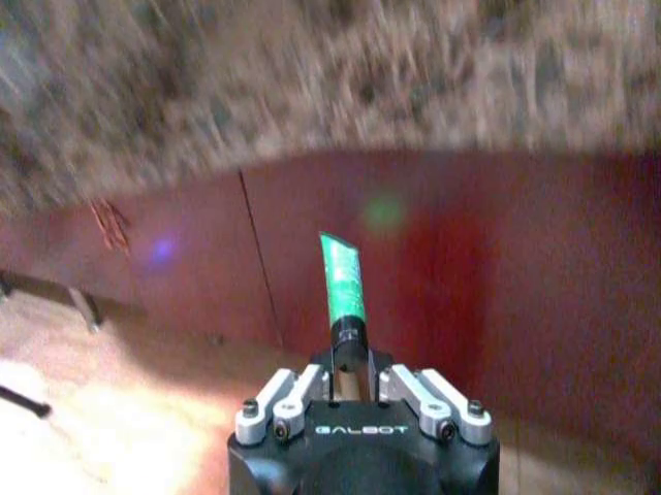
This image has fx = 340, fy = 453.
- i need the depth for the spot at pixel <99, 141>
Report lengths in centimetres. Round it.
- 40 centimetres.
